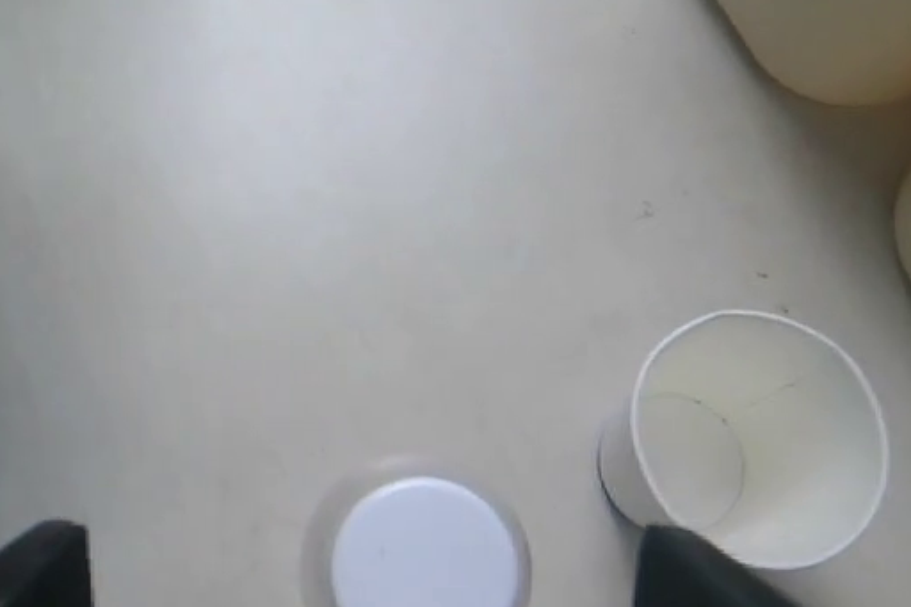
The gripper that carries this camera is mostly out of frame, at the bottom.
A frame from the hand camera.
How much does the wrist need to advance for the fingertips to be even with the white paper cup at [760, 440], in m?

Roughly 0.185 m ahead of the tips.

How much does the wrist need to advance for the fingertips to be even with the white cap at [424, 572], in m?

Roughly 0.050 m ahead of the tips.

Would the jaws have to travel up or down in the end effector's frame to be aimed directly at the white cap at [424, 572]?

In the gripper's frame, the vertical direction toward the white cap at [424, 572] is down.

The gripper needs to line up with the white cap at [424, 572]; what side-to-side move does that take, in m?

About 0.012 m to the right, I think.

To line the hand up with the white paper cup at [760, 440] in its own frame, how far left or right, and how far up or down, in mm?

To center the white paper cup at [760, 440] on the tool axis, the gripper moves 143 mm to the right and 70 mm down.

